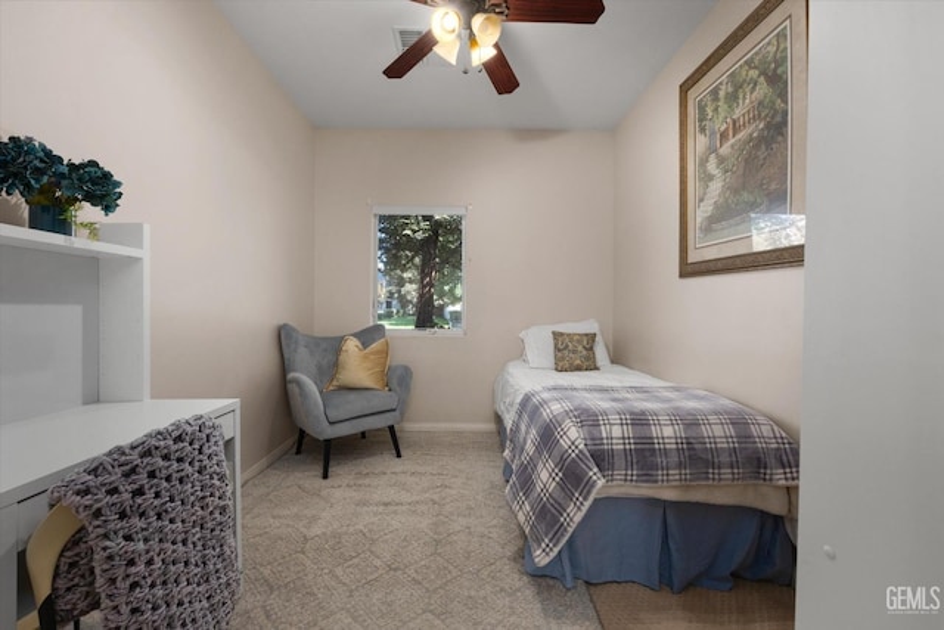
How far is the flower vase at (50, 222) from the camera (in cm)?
116.5
